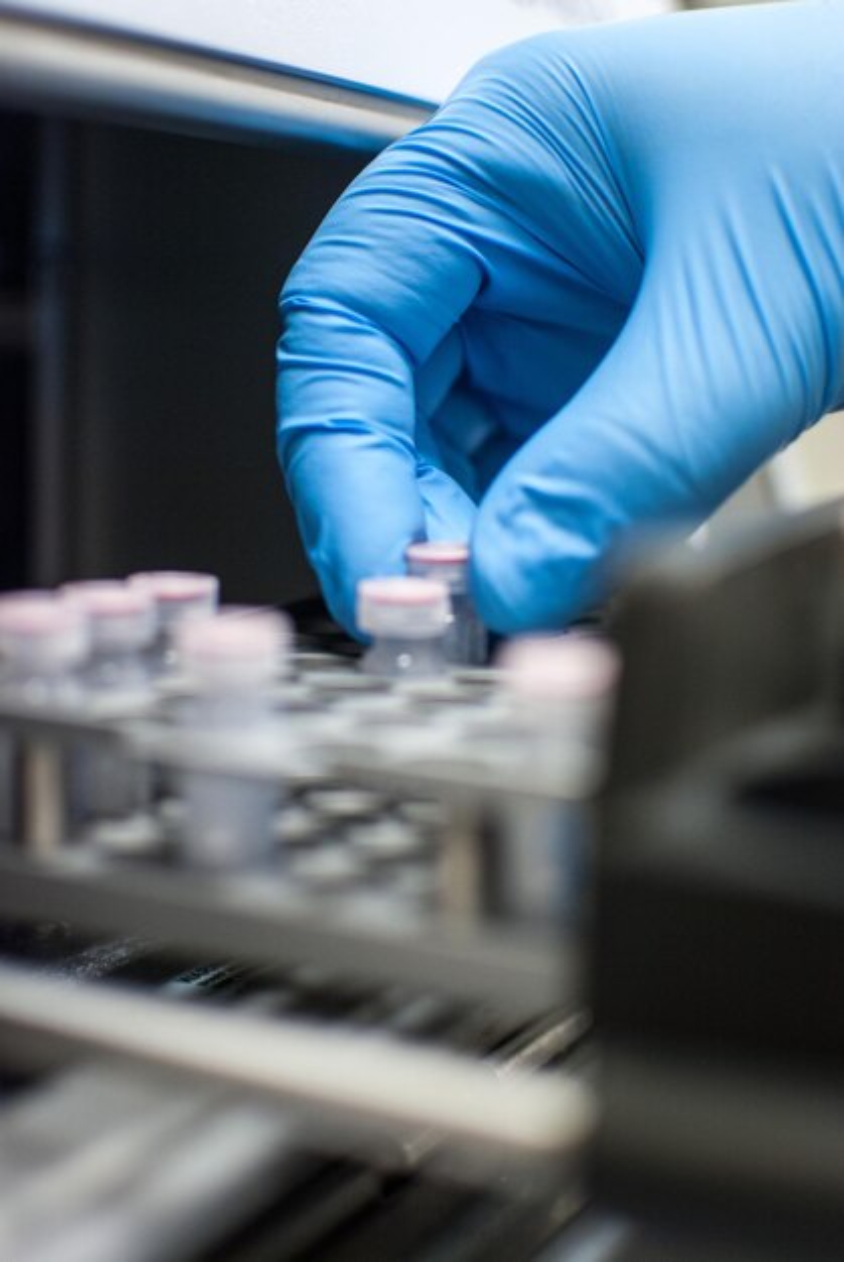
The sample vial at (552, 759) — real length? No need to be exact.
Approx. 0.03 m.
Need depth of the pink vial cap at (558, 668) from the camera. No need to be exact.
Approx. 0.23 m.
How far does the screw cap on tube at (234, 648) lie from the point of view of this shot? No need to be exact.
Approx. 0.24 m.
